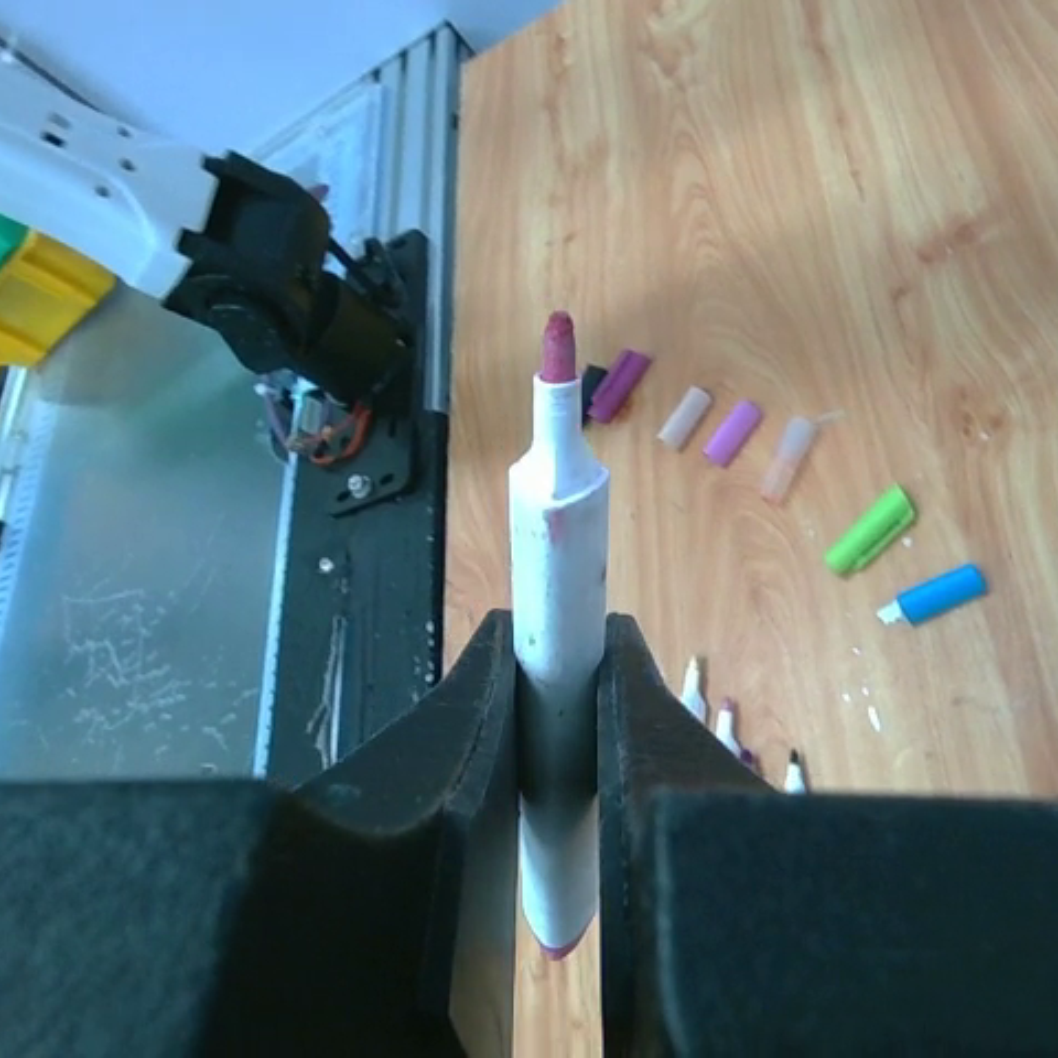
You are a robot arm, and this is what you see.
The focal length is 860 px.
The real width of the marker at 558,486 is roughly 12 millimeters.
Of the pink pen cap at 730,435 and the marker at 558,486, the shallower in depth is the marker.
